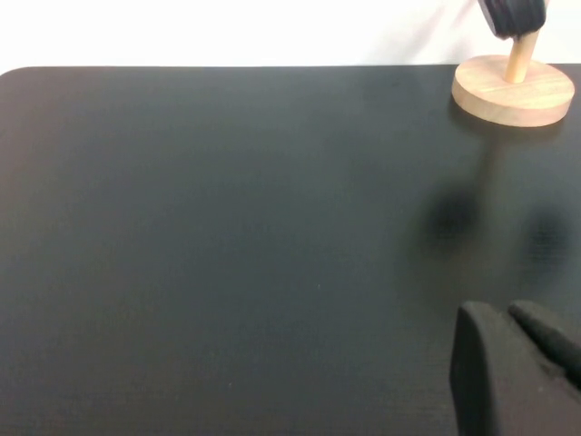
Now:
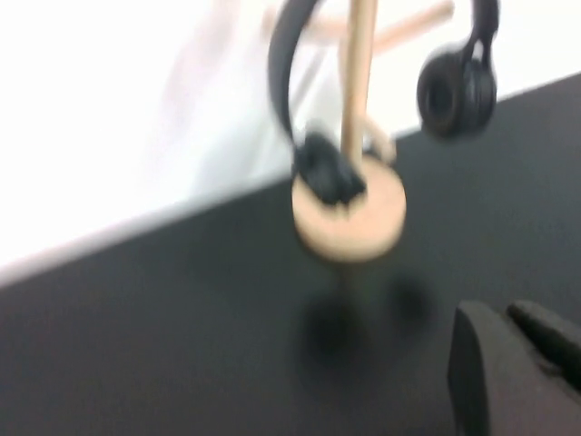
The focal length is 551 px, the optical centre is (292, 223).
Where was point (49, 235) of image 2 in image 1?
[214, 39]
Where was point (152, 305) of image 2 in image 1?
[282, 102]
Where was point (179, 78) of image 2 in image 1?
out of view
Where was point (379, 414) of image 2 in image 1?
[472, 205]
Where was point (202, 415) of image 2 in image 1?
[301, 171]
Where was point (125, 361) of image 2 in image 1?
[247, 128]
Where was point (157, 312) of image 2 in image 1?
[285, 106]
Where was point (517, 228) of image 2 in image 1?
out of view
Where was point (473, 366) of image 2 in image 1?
on the gripper
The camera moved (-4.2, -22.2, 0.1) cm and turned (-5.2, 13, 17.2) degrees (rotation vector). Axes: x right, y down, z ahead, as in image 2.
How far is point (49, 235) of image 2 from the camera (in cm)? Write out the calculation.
In image 1: (214, 39)
Lens distortion: small
Corrected for the turn = (214, 39) rotated by (5.2, -13, -17.2) degrees = (10, 21)
Shift in y = 21 - 235 = -214 px
Pixels from centre = 21 - 223 = -202 px
Depth = (focal length * move down - pixels from centre * move ahead) / shift = (551 * (-22.2) - (-202) * 0.1) / (-214) = (-12232.2 - (-20.2)) / (-214) = -12212 / (-214) = 57.1 cm
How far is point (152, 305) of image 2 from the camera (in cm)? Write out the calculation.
In image 1: (282, 102)
Lens distortion: small
Corrected for the turn = (282, 102) rotated by (5.2, -13, -17.2) degrees = (108, 72)
Shift in y = 72 - 305 = -233 px
Pixels from centre = 72 - 223 = -151 px
Depth = (focal length * move down - pixels from centre * move ahead) / shift = (551 * (-22.2) - (-151) * 0.1) / (-233) = (-12232.2 - (-15.1)) / (-233) = -12217.1 / (-233) = 52.4 cm
